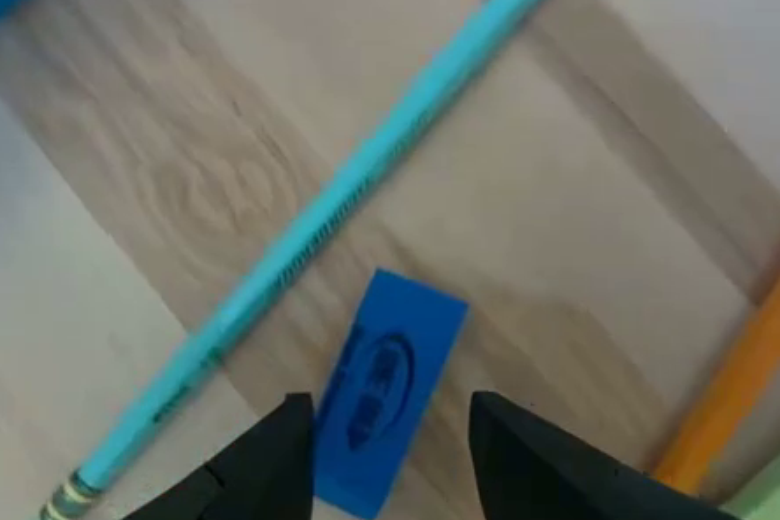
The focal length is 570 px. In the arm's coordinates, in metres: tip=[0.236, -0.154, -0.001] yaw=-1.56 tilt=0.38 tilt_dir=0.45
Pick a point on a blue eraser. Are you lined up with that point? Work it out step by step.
Blue eraser: pixel (383, 389)
Going straight down, the gripper lands at: (394, 413)
Error right in the picture ≈ -0.002 m
Error up in the picture ≈ 0.005 m
Picture right, in the arm's axes = (cos(yaw), sin(yaw)) = (cos(-1.56), sin(-1.56)) = (0.011, -1.000)
Picture up, in the arm's axes = (-sin(yaw), cos(yaw)) = (1.000, 0.011)
Move = error right × picture right + error up × picture up = -0.002 × (0.011, -1.000) + 0.005 × (1.000, 0.011) = (0.005, 0.002) m
Target = tip + move = (0.236, -0.154) + (0.005, 0.002) = (0.241, -0.152) m
Length of the move = √(0.005² + 0.002²) = 0.005 m
Lined up (within 0.02 m)? 0.005 < 0.02, so yes
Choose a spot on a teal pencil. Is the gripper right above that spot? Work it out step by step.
Teal pencil: pixel (297, 262)
Going straight down, the gripper lands at: (394, 413)
Error right in the picture ≈ -0.021 m
Error up in the picture ≈ 0.031 m
Picture right, in the arm's axes = (cos(yaw), sin(yaw)) = (cos(-1.56), sin(-1.56)) = (0.011, -1.000)
Picture up, in the arm's axes = (-sin(yaw), cos(yaw)) = (1.000, 0.011)
Move = error right × picture right + error up × picture up = -0.021 × (0.011, -1.000) + 0.031 × (1.000, 0.011) = (0.031, 0.021) m
Target = tip + move = (0.236, -0.154) + (0.031, 0.021) = (0.267, -0.133) m
Length of the move = √(0.031² + 0.021²) = 0.037 m
Lined up (within 0.02 m)? 0.037 ≥ 0.02, so no
